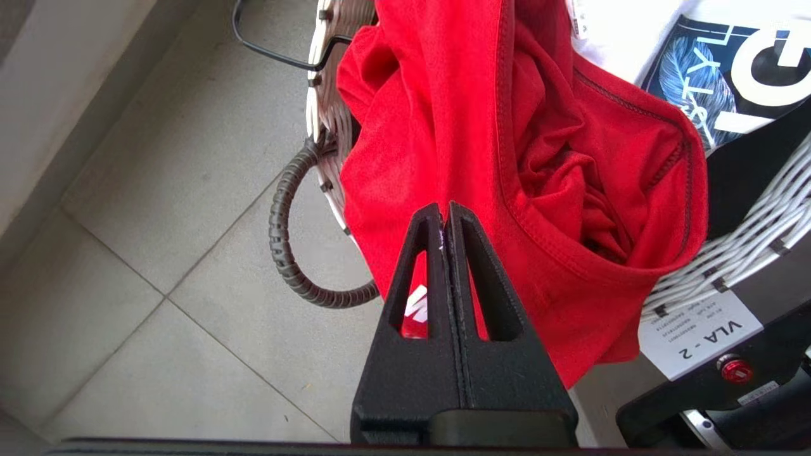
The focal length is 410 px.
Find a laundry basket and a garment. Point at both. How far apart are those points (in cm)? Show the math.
Laundry basket: pixel (747, 247), depth ~ 28.5 cm
Garment: pixel (506, 158), depth ~ 19.0 cm
Difference across the image ~ 20.2 cm
Depth difference = 28.5 - 19.0 = 9.5 cm
Distance = sqrt(difference across the image**2 + depth difference**2) = sqrt(20.2**2 + 9.5**2) = 22.3 cm
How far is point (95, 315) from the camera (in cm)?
79.0
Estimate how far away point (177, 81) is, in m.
0.610
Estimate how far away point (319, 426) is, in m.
0.852
